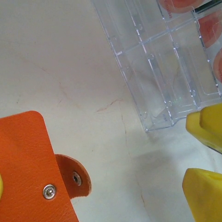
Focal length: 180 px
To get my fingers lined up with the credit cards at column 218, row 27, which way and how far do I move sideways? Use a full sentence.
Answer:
Lining my fingers up with the credit cards at column 218, row 27 takes a sideways move of 0.145 m right.
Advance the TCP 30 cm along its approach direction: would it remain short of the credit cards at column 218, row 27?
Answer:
no
